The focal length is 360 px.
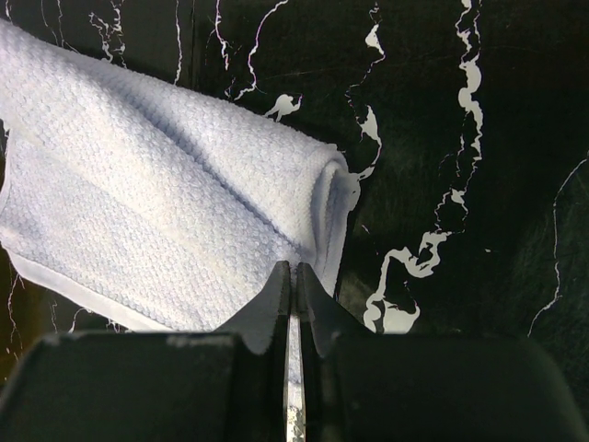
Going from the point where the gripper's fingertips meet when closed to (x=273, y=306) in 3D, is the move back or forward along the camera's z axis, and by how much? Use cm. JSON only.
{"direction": "back", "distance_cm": 5.2}

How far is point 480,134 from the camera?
135 mm

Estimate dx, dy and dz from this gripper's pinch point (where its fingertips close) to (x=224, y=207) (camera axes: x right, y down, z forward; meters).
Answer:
(-0.030, -0.027, 0.006)

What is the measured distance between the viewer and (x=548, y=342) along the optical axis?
13.7 centimetres

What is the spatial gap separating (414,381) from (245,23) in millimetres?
176

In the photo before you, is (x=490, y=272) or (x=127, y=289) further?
(x=127, y=289)

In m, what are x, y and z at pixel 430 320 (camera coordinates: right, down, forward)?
(0.056, 0.041, 0.153)

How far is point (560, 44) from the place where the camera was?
121mm

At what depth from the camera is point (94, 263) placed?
221 millimetres

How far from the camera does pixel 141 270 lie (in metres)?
0.21

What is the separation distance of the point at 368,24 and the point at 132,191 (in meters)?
0.13

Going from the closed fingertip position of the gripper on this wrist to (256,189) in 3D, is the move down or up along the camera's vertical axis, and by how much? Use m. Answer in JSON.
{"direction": "up", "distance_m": 0.034}

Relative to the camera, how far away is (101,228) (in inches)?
8.44

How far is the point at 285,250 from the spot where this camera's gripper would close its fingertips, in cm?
0.9

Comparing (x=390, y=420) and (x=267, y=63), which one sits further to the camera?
(x=267, y=63)

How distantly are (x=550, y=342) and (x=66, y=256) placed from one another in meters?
0.27

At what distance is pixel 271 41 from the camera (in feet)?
0.53

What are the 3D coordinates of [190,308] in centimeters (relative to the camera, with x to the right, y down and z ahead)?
(-6.0, 4.6, 19.8)

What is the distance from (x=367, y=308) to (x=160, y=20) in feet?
0.58

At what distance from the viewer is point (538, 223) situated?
13.2 centimetres

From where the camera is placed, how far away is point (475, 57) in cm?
13.2

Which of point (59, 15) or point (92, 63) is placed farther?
point (59, 15)

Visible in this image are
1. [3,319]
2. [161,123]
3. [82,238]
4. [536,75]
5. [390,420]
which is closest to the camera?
[390,420]

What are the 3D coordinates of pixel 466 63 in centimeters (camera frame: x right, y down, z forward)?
(6.3, -6.0, 13.3)

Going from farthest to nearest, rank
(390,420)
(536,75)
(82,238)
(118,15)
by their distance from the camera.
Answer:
(82,238) > (118,15) > (536,75) > (390,420)

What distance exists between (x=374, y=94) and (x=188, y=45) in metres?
0.10

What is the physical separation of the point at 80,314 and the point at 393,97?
246 mm
